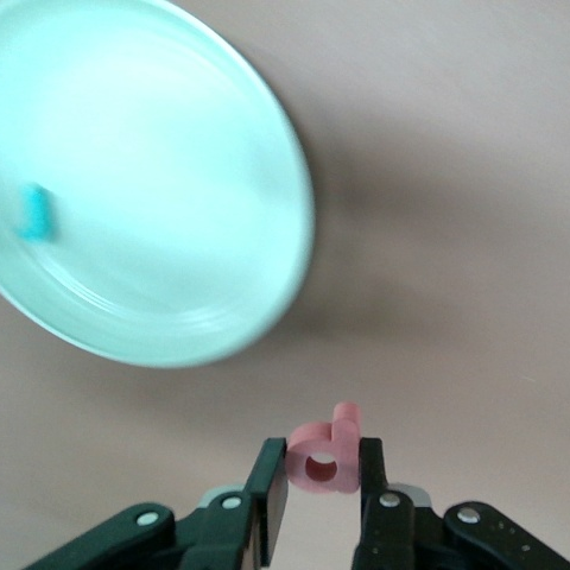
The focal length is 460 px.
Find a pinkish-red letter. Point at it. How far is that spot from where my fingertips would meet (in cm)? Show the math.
Where the fingertips would meet: at (321, 464), depth ≈ 16.4 cm
Pinkish-red letter: at (327, 449), depth ≈ 14.6 cm
Forward = object depth - fingertip depth = 14.6 - 16.4 = -1.8 cm
Right of the fingertips ≈ 0.3 cm
Down from the fingertips ≈ -1.1 cm
Distance = sqrt(forward^2 + right^2 + down^2) = sqrt((-1.8)^2 + 0.3^2 + (-1.1)^2) = 2.1 cm
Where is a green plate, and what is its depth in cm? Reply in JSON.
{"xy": [253, 141], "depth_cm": 23.6}
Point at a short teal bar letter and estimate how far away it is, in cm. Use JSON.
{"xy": [38, 213], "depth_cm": 25.7}
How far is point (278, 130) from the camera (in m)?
0.225
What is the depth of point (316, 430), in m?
0.150
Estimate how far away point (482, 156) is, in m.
0.238
